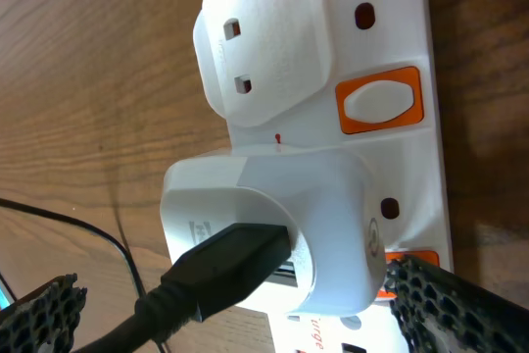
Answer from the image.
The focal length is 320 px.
The lateral move that lines the hand up with the white adapter at (316, 67) is 1 in right.
To be level with the white adapter at (316, 67), the gripper must still advance 1 in.
In the wrist camera frame, the gripper points at the white adapter at (316, 67) by going up.
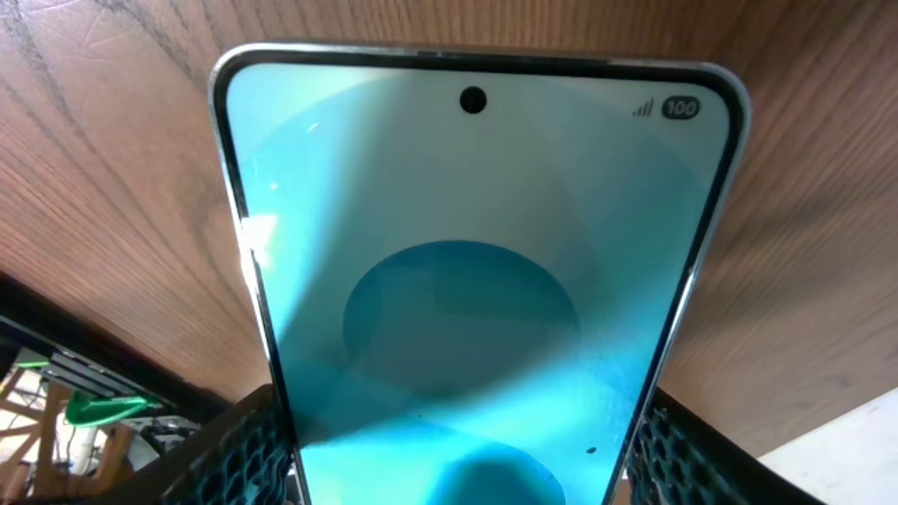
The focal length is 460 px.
In the wrist camera frame, the gripper points at the small rectangular smartphone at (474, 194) by going up.
